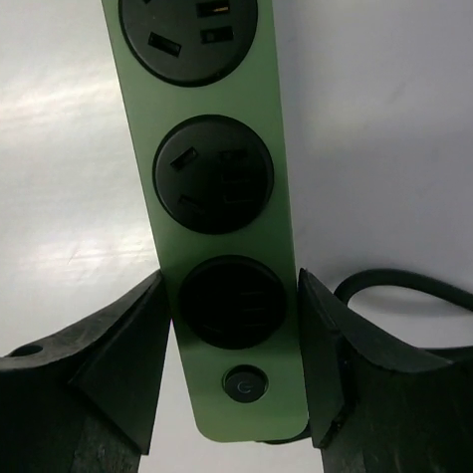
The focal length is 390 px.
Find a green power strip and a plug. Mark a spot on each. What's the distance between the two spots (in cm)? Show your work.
Green power strip: at (245, 97), depth ≈ 10.7 cm
Plug: at (190, 42), depth ≈ 10.0 cm
Offset across the image ≈ 1.8 cm
Depth offset = 10.7 − 10.0 = 0.7 cm
Total distance = √(offset across the image² + depth offset²) = √(1.8² + 0.7²) = 1.9 cm
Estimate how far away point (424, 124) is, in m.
0.138
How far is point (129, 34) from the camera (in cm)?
10.0
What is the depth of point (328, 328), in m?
0.090
